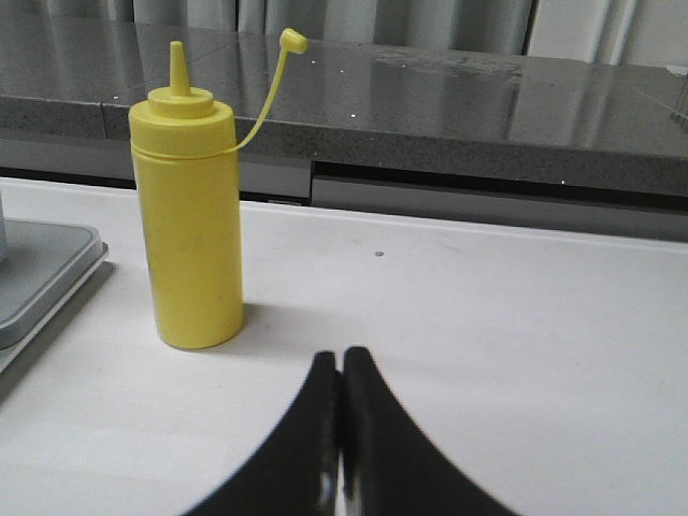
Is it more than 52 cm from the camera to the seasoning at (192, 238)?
No.

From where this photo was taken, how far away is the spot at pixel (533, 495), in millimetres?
About 286 mm.

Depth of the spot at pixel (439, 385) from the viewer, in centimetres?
About 35.6 cm.

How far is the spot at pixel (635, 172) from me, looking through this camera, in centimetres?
About 53.2 cm.

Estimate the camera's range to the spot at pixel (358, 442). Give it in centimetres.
About 8.0 cm.

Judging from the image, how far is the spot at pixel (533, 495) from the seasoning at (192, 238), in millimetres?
About 240 mm.

